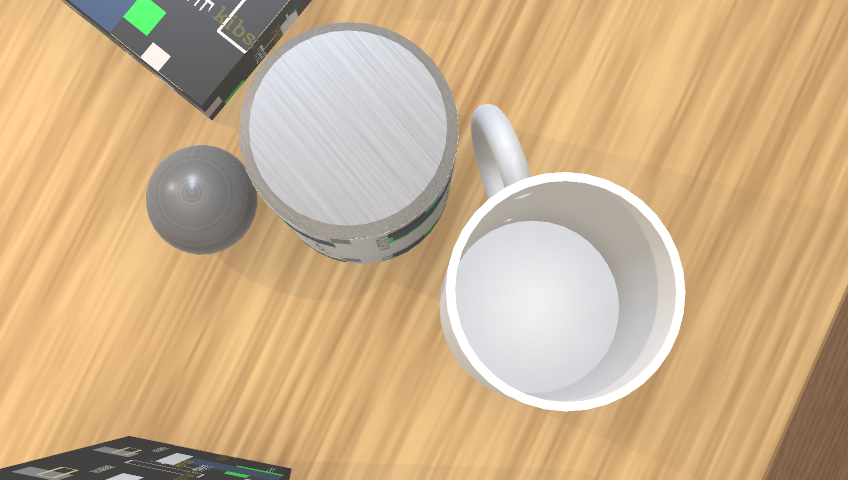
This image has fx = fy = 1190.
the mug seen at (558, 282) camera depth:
49.8 cm
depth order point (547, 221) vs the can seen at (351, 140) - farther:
point (547, 221)
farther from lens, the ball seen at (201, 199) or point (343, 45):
the ball seen at (201, 199)
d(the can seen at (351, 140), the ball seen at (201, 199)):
9.1 cm
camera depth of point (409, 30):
51.3 cm
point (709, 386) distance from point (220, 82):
23.8 cm
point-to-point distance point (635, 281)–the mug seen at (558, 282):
5.0 cm
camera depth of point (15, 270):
50.2 cm
